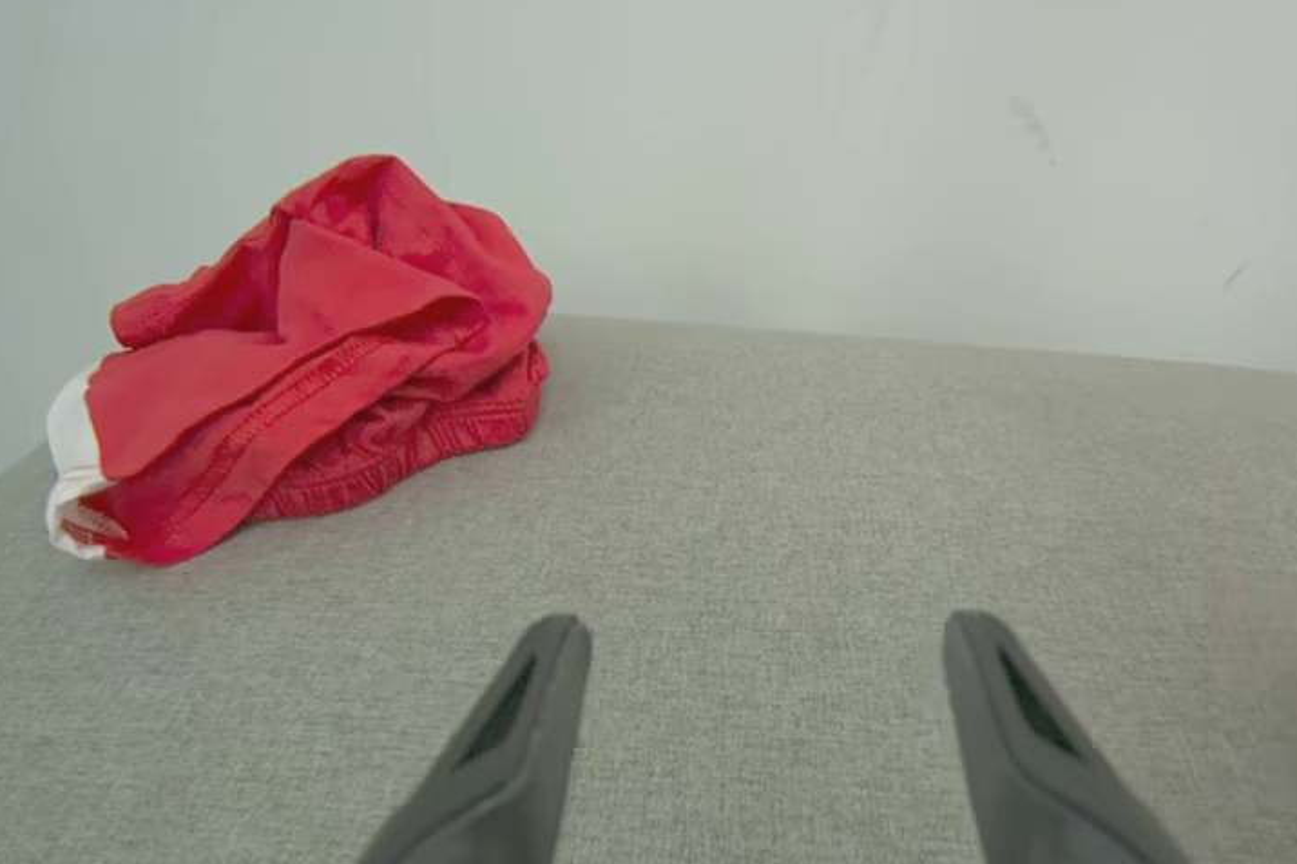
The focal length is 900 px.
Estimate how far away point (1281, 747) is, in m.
0.218
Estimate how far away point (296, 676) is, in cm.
23.3
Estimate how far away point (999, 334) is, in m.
0.637
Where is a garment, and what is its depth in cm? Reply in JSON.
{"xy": [330, 364], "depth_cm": 27.1}
